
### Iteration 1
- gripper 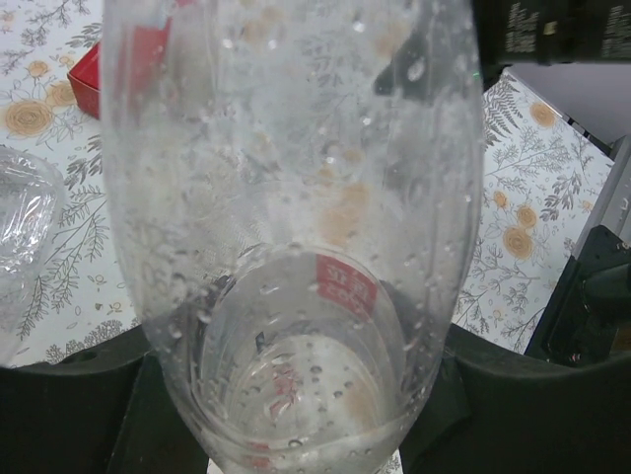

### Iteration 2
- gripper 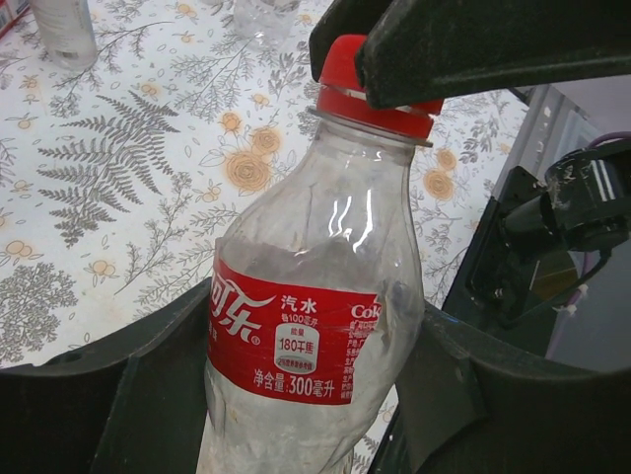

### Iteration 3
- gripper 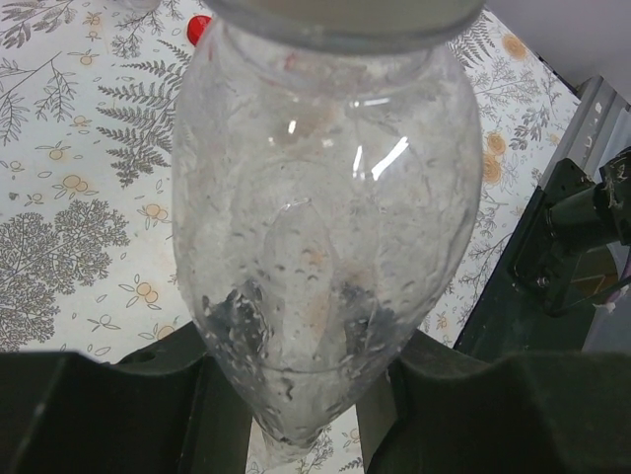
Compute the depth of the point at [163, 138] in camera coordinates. 12.4 inches.
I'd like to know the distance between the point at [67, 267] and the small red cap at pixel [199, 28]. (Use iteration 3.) 9.2 inches.
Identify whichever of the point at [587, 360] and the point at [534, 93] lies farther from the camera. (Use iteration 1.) The point at [534, 93].
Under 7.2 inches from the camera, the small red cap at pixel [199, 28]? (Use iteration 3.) No.
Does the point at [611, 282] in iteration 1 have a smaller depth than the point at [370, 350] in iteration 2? No.
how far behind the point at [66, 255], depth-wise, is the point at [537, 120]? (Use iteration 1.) 8.1 inches.
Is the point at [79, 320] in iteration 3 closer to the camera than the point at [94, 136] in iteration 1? Yes.
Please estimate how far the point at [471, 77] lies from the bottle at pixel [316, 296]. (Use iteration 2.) 2.2 inches.
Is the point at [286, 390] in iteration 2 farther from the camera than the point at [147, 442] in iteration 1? Yes.
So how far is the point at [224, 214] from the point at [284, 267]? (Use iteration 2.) 10.7 inches.
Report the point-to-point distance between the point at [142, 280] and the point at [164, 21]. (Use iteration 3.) 9.4 inches.
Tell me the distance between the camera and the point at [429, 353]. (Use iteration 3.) 3.1 inches.
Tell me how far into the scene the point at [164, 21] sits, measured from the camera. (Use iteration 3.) 13.7 inches.
